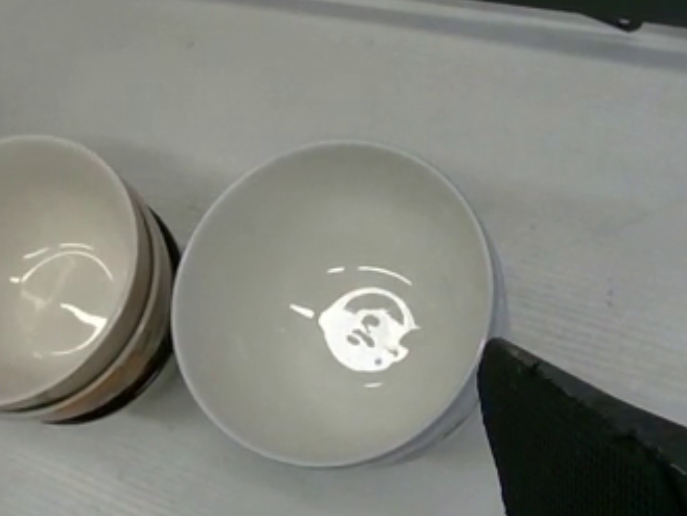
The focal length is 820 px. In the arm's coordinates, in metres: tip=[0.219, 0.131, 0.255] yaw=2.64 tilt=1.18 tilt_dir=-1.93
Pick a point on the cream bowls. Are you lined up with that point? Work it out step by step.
Cream bowls: pixel (30, 265)
Spot straight below the gripper: (412, 429)
Gap right in the image ≈ -0.163 m
Gap up in the image ≈ 0.073 m
Image right, in the arm's axes = (cos(yaw), sin(yaw)) = (cos(2.64), sin(2.64)) = (-0.877, 0.481)
Image up, in the arm's axes = (-sin(yaw), cos(yaw)) = (-0.481, -0.877)
Move = gap right · image right + gap up · image up = -0.163 · (-0.877, 0.481) + 0.073 · (-0.481, -0.877) = (0.108, -0.142) m
Goal = tip + move = (0.219, 0.131) + (0.108, -0.142) = (0.327, -0.011) m
Length of the move = √(0.108² + (-0.142)²) = 0.178 m
Lined up (within 0.02 m)? 0.178 ≥ 0.02, so no
